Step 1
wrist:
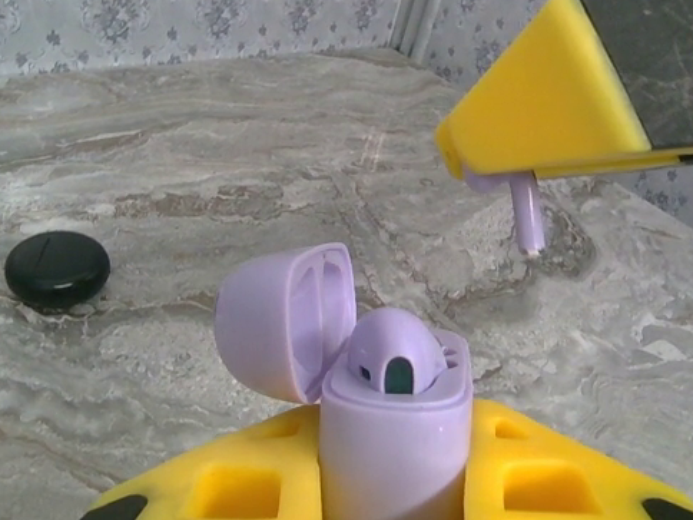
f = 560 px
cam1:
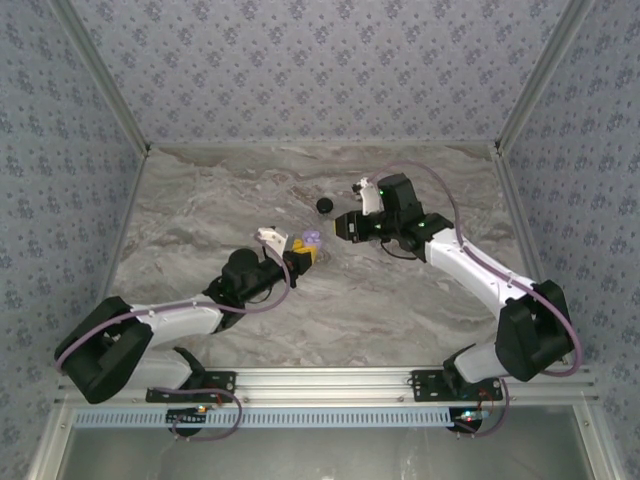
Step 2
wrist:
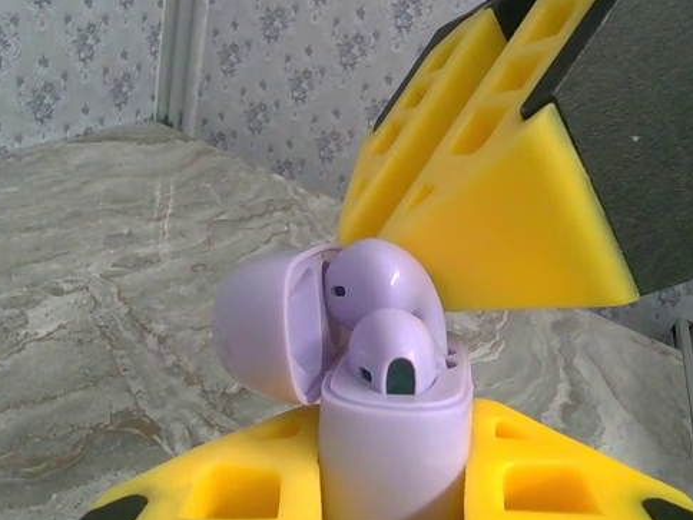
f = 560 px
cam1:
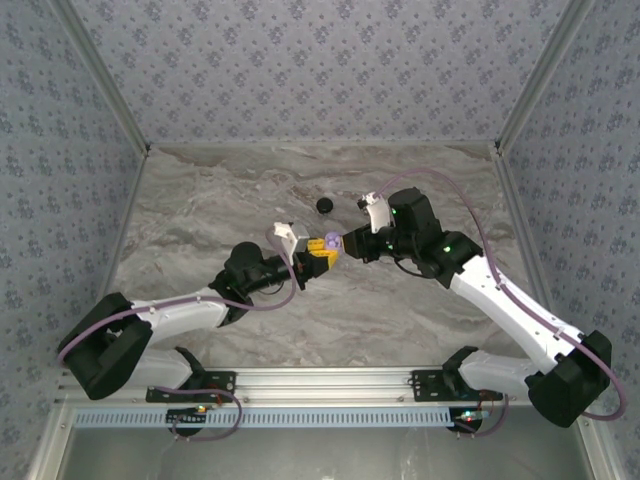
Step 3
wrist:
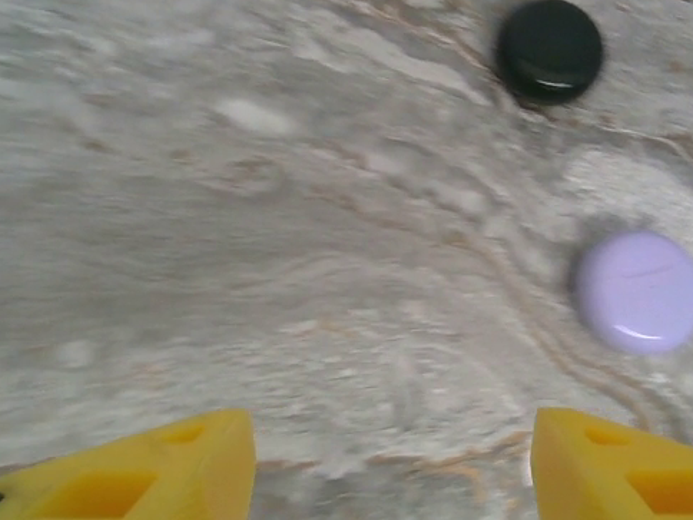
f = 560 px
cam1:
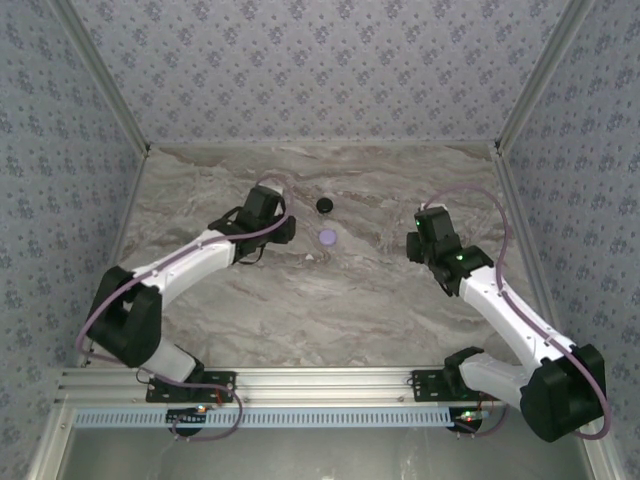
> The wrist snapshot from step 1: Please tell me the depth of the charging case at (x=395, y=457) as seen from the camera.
Around 6 centimetres.
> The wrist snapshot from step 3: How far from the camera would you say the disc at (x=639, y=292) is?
I'd estimate 21 centimetres.
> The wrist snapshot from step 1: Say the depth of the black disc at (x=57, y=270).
Depth: 29 centimetres.
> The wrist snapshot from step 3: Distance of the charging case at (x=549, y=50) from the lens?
I'd estimate 23 centimetres.
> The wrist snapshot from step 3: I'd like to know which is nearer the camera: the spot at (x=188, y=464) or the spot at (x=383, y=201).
The spot at (x=188, y=464), by the look of it.
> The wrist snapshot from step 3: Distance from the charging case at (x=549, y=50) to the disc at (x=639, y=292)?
~11 centimetres
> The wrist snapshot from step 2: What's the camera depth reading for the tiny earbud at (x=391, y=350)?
About 7 centimetres.
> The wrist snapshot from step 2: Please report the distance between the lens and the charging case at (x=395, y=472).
It's 7 centimetres away.
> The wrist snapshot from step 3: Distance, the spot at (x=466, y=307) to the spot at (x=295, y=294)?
Around 7 centimetres, point to point.
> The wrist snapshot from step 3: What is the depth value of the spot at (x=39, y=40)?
The depth is 24 centimetres.
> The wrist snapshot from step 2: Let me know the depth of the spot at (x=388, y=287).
Its depth is about 7 centimetres.
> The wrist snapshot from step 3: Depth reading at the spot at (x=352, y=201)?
Depth: 23 centimetres.
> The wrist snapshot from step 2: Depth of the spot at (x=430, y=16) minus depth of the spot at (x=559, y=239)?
It's 56 centimetres deeper.
